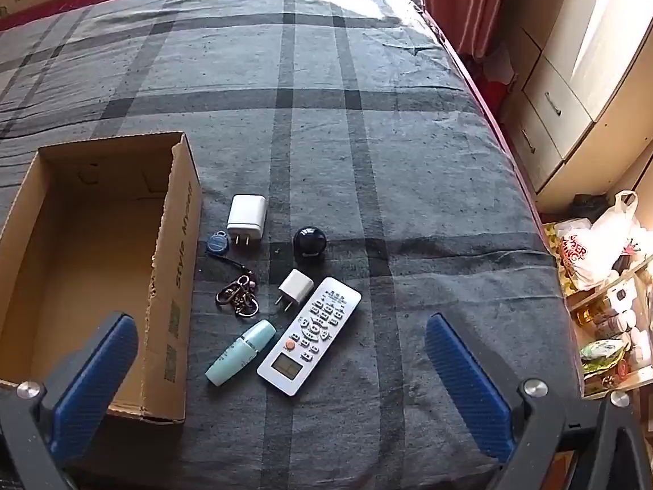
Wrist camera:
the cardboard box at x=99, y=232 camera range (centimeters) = 42.9
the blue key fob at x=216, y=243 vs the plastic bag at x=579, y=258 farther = plastic bag
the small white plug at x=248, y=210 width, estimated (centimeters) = 4.5
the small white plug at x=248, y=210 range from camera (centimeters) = 42.7
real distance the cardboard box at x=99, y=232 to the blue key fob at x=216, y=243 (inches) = 6.7
